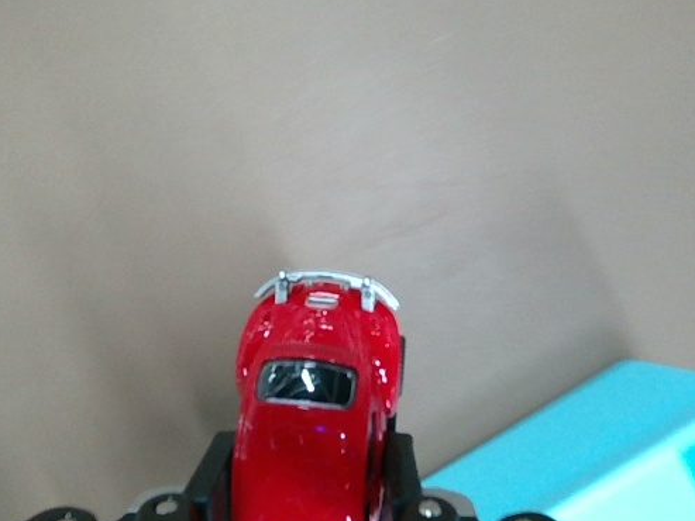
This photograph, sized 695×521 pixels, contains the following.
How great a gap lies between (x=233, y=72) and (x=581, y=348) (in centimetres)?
25.1

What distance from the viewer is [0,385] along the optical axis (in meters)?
0.295

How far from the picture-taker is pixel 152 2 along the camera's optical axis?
29.5 centimetres

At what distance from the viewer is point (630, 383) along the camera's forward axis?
0.935 ft

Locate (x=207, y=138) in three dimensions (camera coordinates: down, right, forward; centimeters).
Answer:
(-6.6, -7.6, 29.9)

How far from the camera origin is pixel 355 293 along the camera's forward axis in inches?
6.05

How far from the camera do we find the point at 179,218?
0.979 feet

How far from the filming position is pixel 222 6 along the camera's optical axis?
29.7cm

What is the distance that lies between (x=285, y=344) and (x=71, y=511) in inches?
2.30

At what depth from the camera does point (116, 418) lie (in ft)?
0.980

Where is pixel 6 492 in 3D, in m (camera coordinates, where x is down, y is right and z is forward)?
(0.127, -0.187, 0.296)

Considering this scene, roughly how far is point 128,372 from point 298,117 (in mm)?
168

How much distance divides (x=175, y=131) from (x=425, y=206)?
0.143 m

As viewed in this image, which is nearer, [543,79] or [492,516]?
[492,516]

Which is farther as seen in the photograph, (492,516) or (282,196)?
(282,196)

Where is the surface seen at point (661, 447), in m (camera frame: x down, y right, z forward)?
(0.076, 0.128, 0.219)

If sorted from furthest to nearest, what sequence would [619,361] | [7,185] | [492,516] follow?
[619,361] → [7,185] → [492,516]

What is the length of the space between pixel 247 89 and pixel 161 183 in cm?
7.0

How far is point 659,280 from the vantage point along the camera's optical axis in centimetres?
31.6

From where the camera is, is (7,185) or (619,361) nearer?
(7,185)

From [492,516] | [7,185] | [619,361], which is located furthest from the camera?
[619,361]

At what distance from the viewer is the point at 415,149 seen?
306 millimetres

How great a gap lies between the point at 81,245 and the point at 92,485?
13.3 cm
